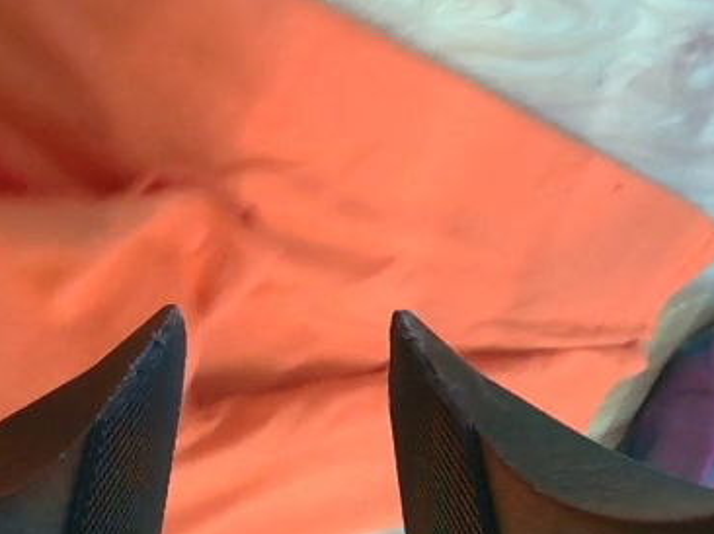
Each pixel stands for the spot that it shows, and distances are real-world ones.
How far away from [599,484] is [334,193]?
180 mm

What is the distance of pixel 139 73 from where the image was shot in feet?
0.573

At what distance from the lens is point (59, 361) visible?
0.196 m

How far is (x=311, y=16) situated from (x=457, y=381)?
0.435ft

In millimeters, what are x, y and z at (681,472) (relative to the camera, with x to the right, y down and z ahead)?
(249, 158, 617)

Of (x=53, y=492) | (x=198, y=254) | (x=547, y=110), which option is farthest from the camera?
(x=547, y=110)

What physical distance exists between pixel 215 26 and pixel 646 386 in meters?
0.549

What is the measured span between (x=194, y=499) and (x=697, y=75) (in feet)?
1.065

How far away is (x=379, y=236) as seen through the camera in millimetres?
273

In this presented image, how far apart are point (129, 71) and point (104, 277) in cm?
5.4

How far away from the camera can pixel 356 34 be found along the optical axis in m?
0.221

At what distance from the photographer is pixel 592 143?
1.187ft

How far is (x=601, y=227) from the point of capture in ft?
1.326

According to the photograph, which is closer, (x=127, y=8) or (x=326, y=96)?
(x=127, y=8)

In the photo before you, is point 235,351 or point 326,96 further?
point 235,351

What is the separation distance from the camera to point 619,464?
81 millimetres

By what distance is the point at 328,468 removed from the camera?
0.343m

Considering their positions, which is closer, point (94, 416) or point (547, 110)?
point (94, 416)

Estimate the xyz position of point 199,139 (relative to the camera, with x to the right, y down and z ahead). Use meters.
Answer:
(-0.041, -0.034, 0.196)

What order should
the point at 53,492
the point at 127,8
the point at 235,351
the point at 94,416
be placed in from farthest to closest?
the point at 235,351 → the point at 127,8 → the point at 94,416 → the point at 53,492

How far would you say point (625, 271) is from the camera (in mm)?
455

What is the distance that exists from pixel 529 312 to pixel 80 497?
344 millimetres

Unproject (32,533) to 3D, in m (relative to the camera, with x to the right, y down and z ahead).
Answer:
(-0.026, 0.022, 0.061)
